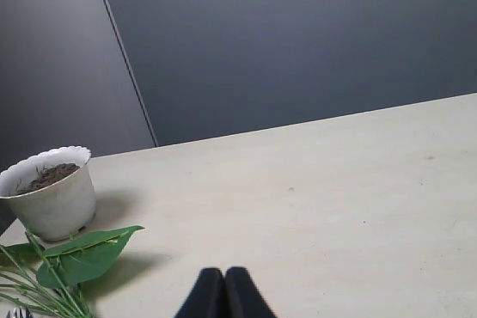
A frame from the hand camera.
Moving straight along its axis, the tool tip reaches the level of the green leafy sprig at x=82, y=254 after 12 inches.
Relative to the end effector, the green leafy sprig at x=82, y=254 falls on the left.
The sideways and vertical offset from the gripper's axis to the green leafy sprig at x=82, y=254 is 6 inches to the left and 6 inches down.
